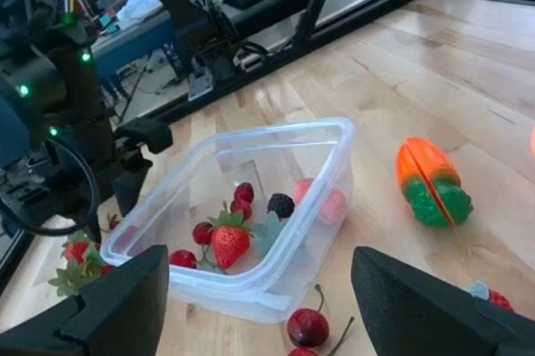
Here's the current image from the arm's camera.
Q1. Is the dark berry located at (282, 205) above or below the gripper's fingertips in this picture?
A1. above

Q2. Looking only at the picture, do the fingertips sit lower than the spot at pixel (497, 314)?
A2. no

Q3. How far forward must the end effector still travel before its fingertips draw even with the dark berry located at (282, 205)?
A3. ~20.0 centimeters

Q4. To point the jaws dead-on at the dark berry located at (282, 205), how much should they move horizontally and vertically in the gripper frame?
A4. 3.5 centimeters to the right / 6.2 centimeters down

